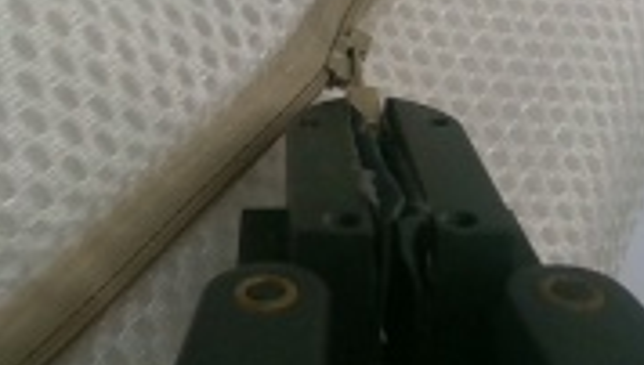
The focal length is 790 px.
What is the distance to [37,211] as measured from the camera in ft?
0.263

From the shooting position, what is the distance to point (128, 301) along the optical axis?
0.086 metres

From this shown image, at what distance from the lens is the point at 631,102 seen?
0.508ft

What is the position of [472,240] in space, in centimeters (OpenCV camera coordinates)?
(1.4, 0.5, 7.3)

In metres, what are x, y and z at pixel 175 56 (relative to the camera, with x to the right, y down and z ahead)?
(-0.017, -0.015, 0.090)

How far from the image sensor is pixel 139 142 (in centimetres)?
8.6

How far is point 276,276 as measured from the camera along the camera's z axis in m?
0.071

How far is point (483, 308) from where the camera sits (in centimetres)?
7.4

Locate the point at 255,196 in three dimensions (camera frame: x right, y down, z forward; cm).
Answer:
(-0.8, 0.2, 9.5)

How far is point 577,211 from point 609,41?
3.6cm

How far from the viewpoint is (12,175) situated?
0.266ft

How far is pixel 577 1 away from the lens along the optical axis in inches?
5.80

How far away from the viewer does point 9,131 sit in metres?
0.084

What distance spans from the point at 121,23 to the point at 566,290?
0.061 metres

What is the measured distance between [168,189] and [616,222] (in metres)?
0.095
